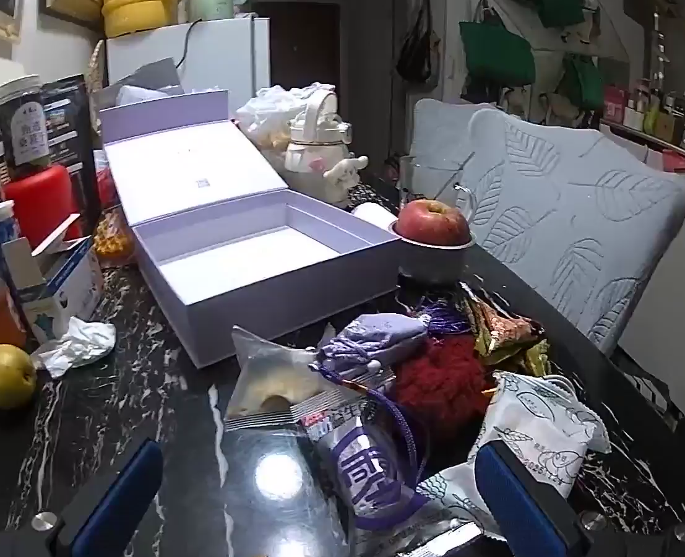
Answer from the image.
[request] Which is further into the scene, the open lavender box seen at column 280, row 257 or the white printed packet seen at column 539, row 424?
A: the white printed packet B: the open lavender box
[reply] B
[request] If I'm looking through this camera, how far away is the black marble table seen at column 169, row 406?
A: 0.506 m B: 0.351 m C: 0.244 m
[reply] C
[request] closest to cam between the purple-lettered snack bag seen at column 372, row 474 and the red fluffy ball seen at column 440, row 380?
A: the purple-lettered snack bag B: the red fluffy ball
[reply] A
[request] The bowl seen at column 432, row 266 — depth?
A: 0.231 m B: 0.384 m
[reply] B
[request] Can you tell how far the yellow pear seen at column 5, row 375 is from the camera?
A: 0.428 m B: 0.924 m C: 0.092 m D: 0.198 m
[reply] D
